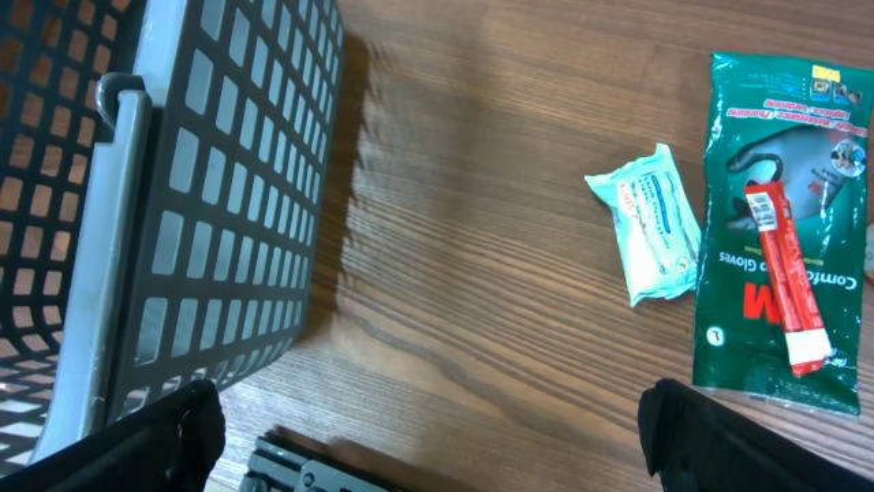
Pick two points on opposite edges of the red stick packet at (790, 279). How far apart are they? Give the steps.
True size ≈ 15.2 cm
Endpoints: (765, 184), (814, 370)
Apparent size = √((814 − 765)² + (370 − 184)²) = 192 px
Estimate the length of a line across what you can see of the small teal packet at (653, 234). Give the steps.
True size ≈ 11.5 cm
Endpoints: (628, 164), (676, 296)
Apparent size = √((676 − 628)² + (296 − 164)²) = 140 px
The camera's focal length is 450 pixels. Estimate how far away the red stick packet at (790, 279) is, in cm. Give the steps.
Depth = focal length × true size / apparent size = 450 × 15.2 / 192 = 35.6 cm
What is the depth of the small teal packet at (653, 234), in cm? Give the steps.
Depth = focal length × true size / apparent size = 450 × 11.5 / 140 = 37.0 cm
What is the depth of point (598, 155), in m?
0.410
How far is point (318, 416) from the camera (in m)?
0.403
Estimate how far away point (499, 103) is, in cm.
42.8
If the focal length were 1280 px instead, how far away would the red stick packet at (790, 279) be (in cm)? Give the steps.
Depth = focal length × true size / apparent size = 1280 × 15.2 / 192 = 101.3 cm
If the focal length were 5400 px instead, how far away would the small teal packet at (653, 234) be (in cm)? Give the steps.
Depth = focal length × true size / apparent size = 5400 × 11.5 / 140 = 443.6 cm
